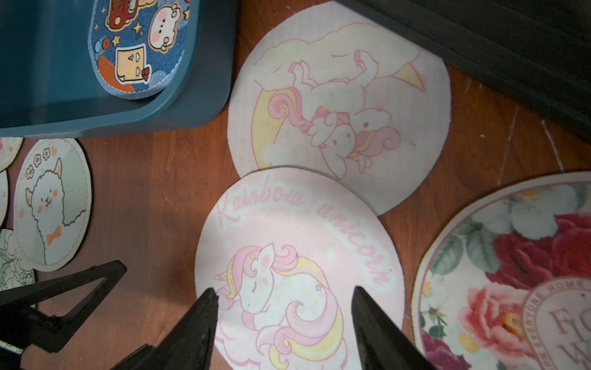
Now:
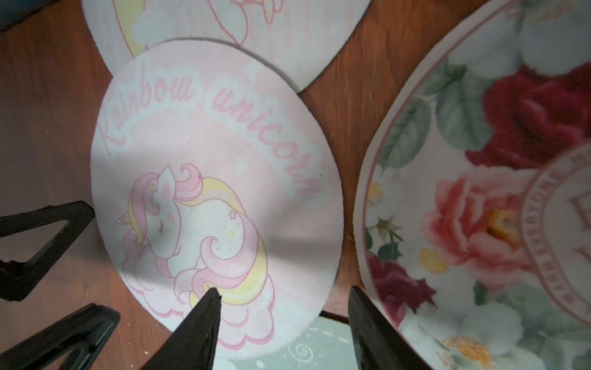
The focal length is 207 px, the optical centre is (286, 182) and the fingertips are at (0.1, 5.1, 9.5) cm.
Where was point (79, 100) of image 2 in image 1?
[203, 183]
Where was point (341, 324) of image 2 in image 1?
out of view
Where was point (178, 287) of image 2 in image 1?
[260, 339]
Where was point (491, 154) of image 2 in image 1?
[501, 276]
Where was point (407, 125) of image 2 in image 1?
[448, 250]
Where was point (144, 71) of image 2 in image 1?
[268, 180]
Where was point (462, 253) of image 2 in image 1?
[487, 339]
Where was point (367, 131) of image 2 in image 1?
[421, 248]
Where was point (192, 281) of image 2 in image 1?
[274, 336]
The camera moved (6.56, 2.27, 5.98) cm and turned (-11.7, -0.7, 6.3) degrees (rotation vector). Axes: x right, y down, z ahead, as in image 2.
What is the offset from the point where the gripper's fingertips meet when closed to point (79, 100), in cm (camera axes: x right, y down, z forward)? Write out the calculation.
Match in image 1: (203, 183)
Lens distortion: small
With the camera's turn undone = (203, 183) rotated by (11.7, 0.7, -6.3) degrees = (203, 150)
Shift in x = 203 - 79 = 124 px
Pixels from centre = 203 - 286 = -83 px
Depth = (focal length × move right - pixels from centre × move ahead) / shift = (207 × 6.56 - (-83) × 5.98) / 124 = (1357.92 - (-496.34)) / 124 = 1854.26 / 124 = 15.0 cm
Right of the camera ≈ -15.0 cm
Down from the camera ≈ -5.5 cm
From the fingertips = (right, down, depth) - fingertips = (-15.0, -5.5, 15.0) - (0.1, 5.1, 9.5) = (-15.1, -10.6, 5.5) cm
Would closing now pinch that exact spot? no
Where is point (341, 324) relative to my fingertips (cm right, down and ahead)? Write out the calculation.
Match in image 1: out of view, so can't triangulate
Estimated depth ≈ 11.0 cm
Right of the camera ≈ 2.9 cm
Down from the camera ≈ 7.0 cm
From the fingertips = (right, down, depth) - fingertips = (2.9, 7.0, 11.0) - (0.1, 5.1, 9.5) = (2.8, 1.9, 1.5) cm
Would closing now pinch that exact spot? no
